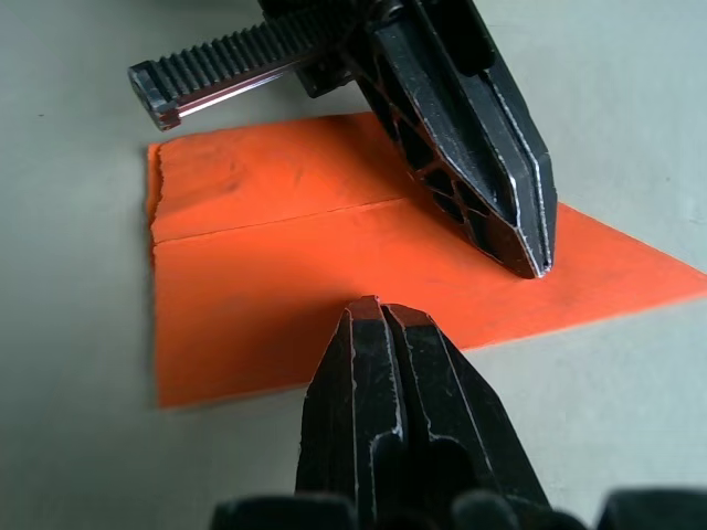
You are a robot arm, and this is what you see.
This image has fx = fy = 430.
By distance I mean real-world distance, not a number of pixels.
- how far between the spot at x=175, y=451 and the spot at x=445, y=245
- 3.2 inches
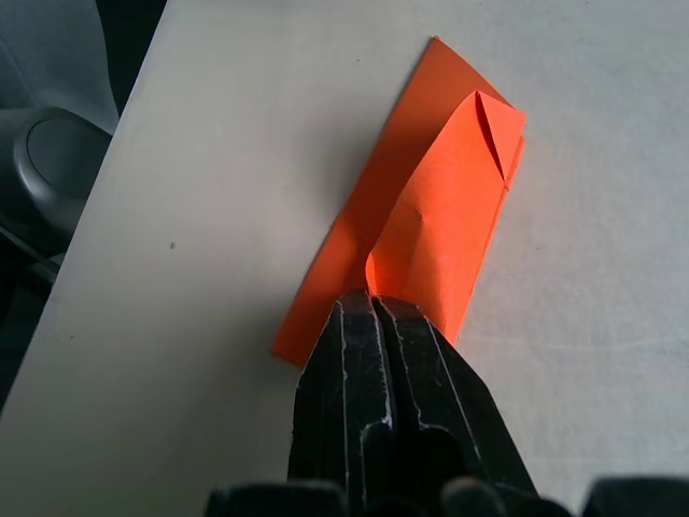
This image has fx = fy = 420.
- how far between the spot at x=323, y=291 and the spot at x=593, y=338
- 2.8 inches
